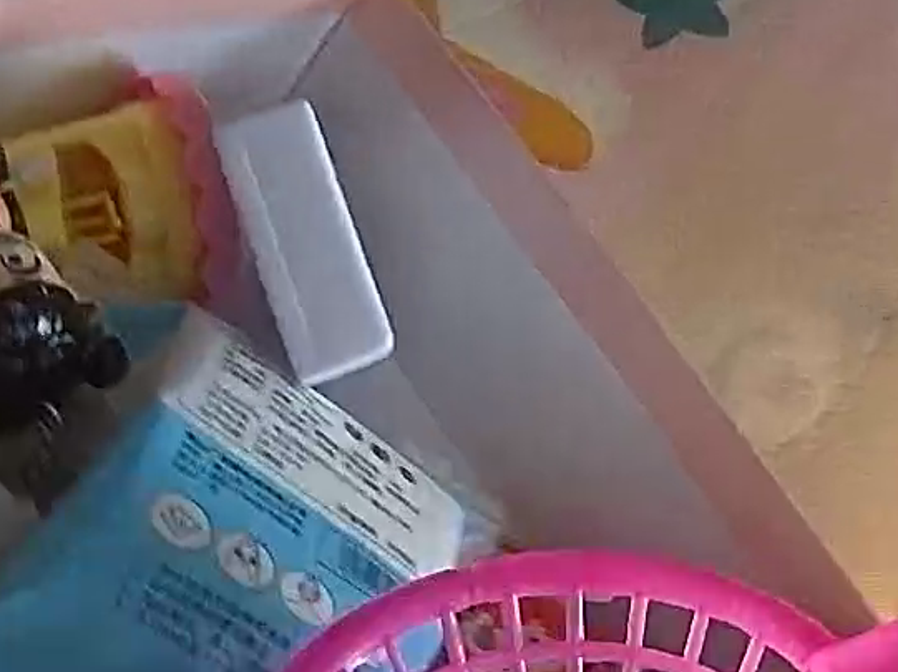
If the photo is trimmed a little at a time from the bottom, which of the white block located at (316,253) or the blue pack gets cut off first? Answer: the blue pack
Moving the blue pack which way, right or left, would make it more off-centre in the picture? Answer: left
